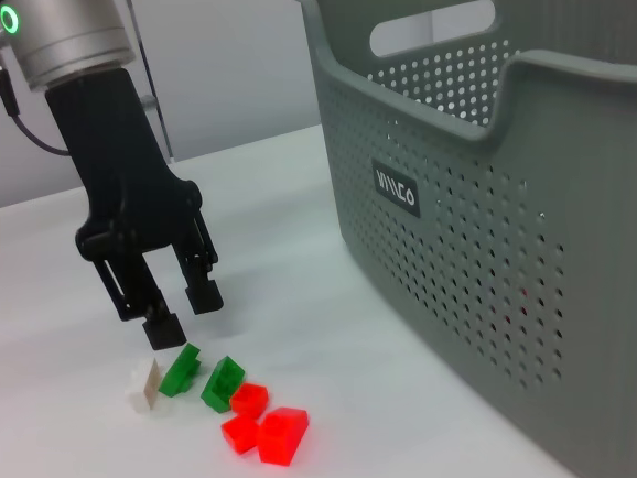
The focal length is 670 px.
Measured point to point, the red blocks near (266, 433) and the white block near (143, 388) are 9.1 cm apart.
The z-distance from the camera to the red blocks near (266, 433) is 35.3 cm.
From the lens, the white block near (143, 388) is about 40.1 cm away.
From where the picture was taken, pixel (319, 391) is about 39.3 cm away.
